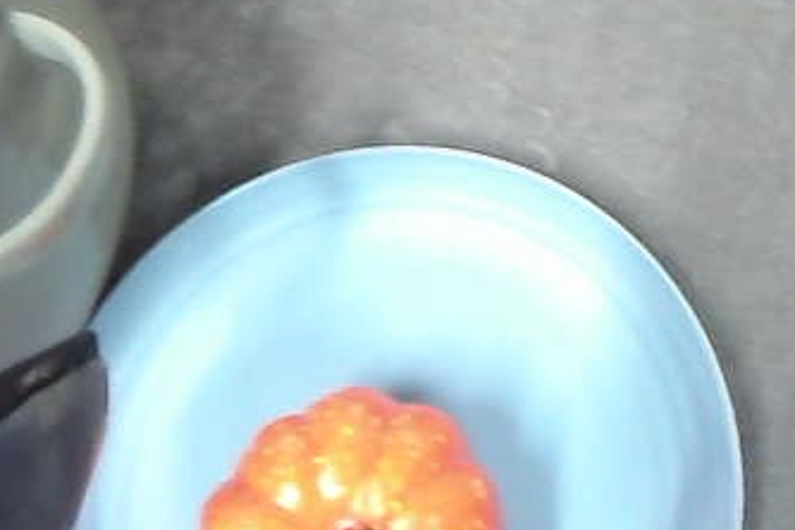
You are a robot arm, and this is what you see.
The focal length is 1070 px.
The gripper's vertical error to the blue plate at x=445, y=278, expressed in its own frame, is 9.1 cm down.
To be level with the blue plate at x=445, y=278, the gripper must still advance 19.5 cm.
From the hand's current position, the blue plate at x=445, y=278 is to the left.
